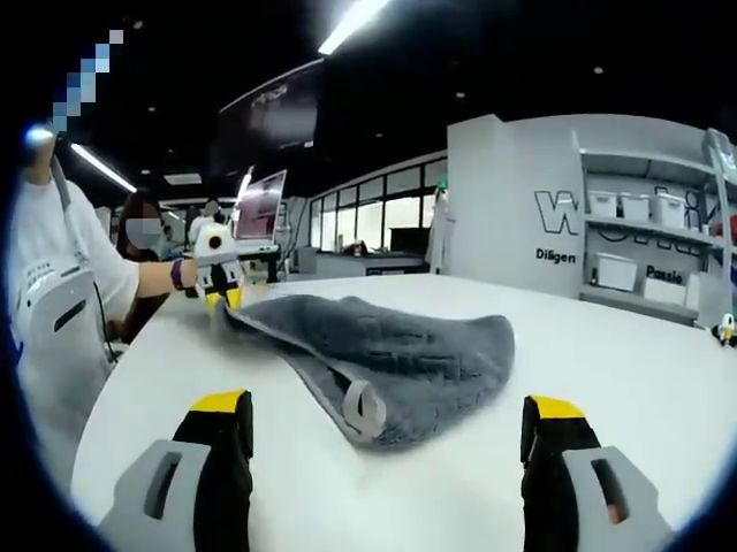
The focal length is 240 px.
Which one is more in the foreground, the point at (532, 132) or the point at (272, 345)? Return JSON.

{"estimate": "point at (272, 345)"}

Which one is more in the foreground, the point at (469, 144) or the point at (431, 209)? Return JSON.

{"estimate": "point at (469, 144)"}

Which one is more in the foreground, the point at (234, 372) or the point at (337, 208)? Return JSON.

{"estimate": "point at (234, 372)"}

